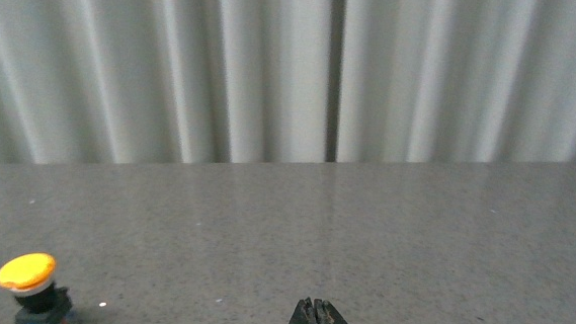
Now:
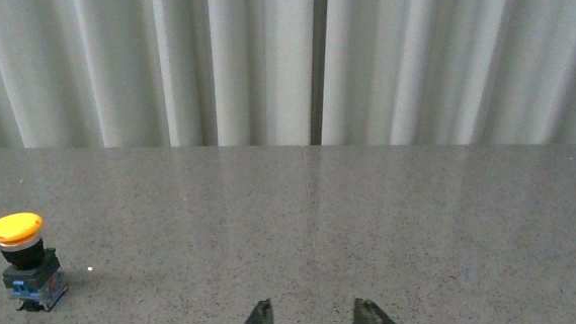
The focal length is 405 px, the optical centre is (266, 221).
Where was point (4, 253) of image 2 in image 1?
[16, 298]
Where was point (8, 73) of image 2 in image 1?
[19, 89]
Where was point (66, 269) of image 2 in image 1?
[78, 305]
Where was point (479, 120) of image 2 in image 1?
[500, 137]
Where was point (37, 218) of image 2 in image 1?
[50, 259]
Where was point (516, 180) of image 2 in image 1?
[541, 204]
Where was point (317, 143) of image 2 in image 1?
[332, 159]
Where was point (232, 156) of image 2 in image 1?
[246, 174]
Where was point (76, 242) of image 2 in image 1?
[88, 273]
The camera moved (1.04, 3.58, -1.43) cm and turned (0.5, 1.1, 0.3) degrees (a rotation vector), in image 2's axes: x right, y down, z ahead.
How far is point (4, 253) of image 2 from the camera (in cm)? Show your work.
Same point in image 1: (16, 298)
Lens distortion: small
Without the rotation = (16, 298) rotated by (-0.5, -1.1, -0.3) degrees = (5, 304)
Shift in y = 304 − 253 = 51 px
Pixels from centre = 304 − 221 = 83 px
Depth = (focal length × move down − pixels from centre × move ahead) ÷ shift = (405 × 3.58 − 83 × (-1.43)) ÷ 51 = (1449.9 − (-118.69)) ÷ 51 = 1568.59 ÷ 51 = 30.8 cm
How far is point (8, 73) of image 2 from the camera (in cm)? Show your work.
Same point in image 1: (19, 89)
Lens distortion: small
Without the rotation = (19, 89) rotated by (-0.5, -1.1, -0.3) degrees = (8, 93)
Shift in y = 93 − 73 = 20 px
Pixels from centre = 93 − 221 = -128 px
Depth = (focal length × move down − pixels from centre × move ahead) ÷ shift = (405 × 3.58 − (-128) × (-1.43)) ÷ 20 = (1449.9 − 183.04) ÷ 20 = 1266.86 ÷ 20 = 63.3 cm
